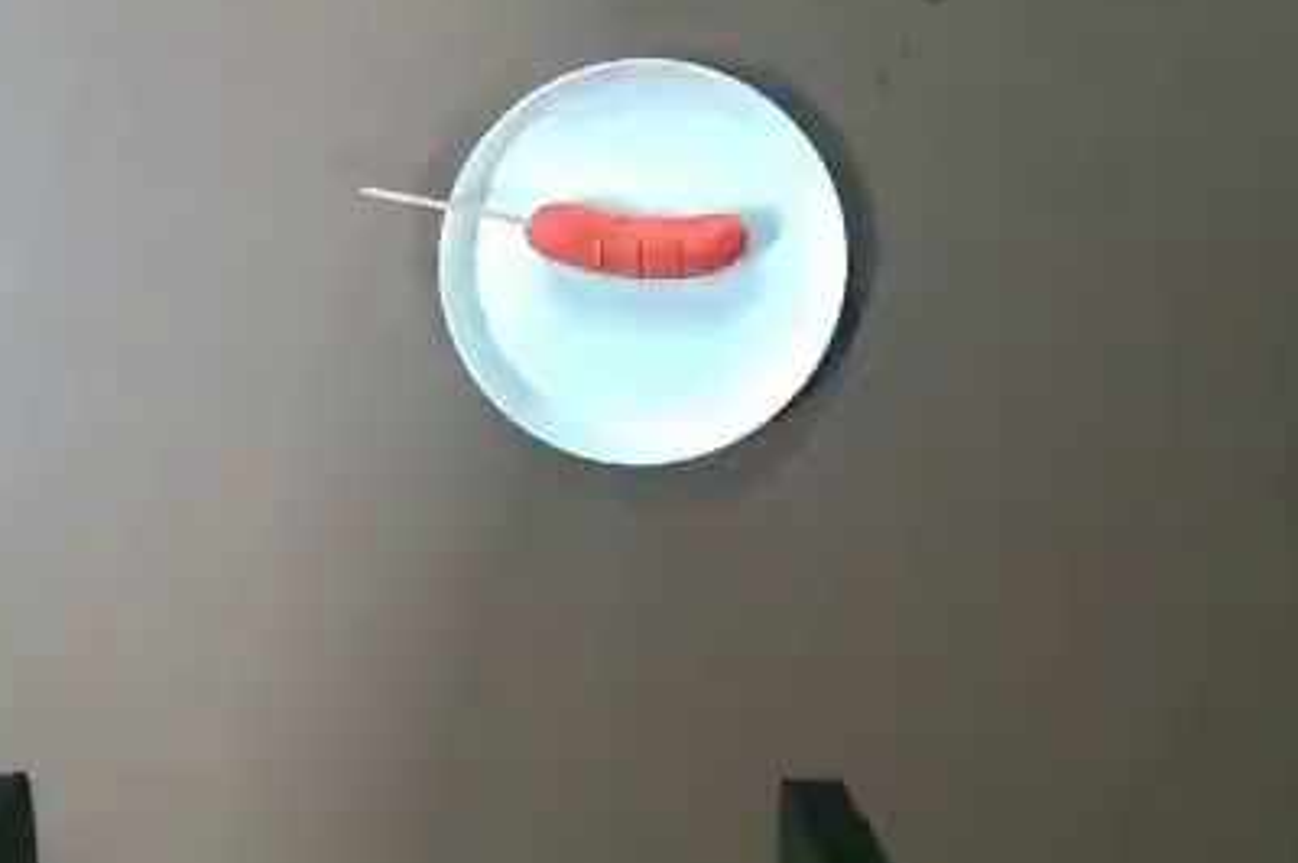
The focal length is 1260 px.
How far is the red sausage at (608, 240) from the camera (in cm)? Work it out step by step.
Physical size ≈ 9.6 cm
Opposite edges: (526, 234), (743, 251)
Size in the image = √((743 - 526)² + (251 - 234)²) = 218 px
Depth = focal length × physical size / size in the image = 1260 × 9.6 / 218 = 55.5 cm
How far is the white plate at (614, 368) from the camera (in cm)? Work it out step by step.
Physical size ≈ 18.4 cm
Opposite edges: (644, 60), (644, 462)
Size in the image = 462 - 60 = 402 px
Depth = focal length × physical size / size in the image = 1260 × 18.4 / 402 = 57.7 cm
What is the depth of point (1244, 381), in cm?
58.3
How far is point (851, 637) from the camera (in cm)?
61.1
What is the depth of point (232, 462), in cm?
61.0
